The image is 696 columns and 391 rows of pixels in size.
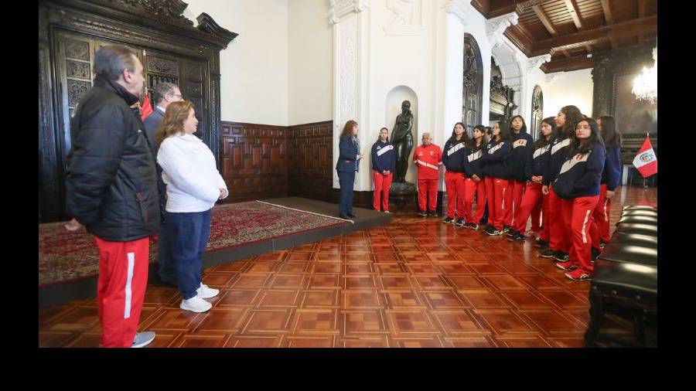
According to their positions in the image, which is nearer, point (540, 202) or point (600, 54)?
point (540, 202)

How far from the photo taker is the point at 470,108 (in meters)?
7.23

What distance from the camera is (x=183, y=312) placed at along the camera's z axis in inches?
86.2

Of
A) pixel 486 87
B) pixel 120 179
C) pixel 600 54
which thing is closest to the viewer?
pixel 120 179

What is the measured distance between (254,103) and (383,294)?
5.83 meters

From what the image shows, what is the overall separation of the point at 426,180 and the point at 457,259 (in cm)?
259

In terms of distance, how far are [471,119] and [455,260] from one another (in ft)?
16.2

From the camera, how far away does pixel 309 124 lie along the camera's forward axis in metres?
7.16

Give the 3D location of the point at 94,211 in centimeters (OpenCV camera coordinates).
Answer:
(-112, 7, 139)

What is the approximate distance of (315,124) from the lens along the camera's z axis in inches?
277

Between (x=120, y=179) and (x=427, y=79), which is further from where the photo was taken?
(x=427, y=79)

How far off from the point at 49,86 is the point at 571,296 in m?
6.77

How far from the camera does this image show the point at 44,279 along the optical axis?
90.4 inches

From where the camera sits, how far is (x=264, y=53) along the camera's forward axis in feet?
23.2

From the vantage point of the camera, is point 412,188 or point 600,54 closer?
point 412,188

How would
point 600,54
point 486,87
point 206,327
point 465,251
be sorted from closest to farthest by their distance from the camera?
1. point 206,327
2. point 465,251
3. point 486,87
4. point 600,54

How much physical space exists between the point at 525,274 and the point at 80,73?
6525 millimetres

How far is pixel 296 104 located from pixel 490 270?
19.2 feet

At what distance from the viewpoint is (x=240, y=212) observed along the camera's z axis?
518 cm

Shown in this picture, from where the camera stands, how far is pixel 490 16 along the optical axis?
23.8 feet

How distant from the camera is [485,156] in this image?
453 centimetres

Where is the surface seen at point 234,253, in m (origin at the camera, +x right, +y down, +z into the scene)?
(-1.16, 0.59, 3.23)

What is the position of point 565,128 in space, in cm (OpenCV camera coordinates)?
(225, -69, 326)
